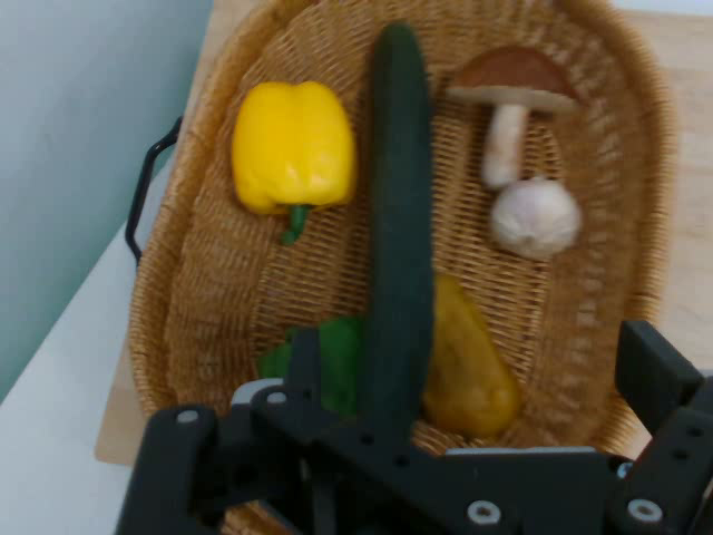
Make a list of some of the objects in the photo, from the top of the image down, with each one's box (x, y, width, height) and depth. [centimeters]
wooden cutting board: [96, 0, 617, 465], 45.7 cm
brown wicker basket: [130, 0, 546, 453], 41.9 cm
dark green cucumber: [360, 23, 73, 413], 31.6 cm
brown mushroom: [448, 46, 131, 143], 38.8 cm
yellow bell pepper: [232, 81, 123, 163], 38.4 cm
white garlic bulb: [490, 177, 92, 83], 38.3 cm
yellow bell pepper: [423, 275, 98, 162], 34.8 cm
green bell pepper: [257, 318, 107, 99], 34.6 cm

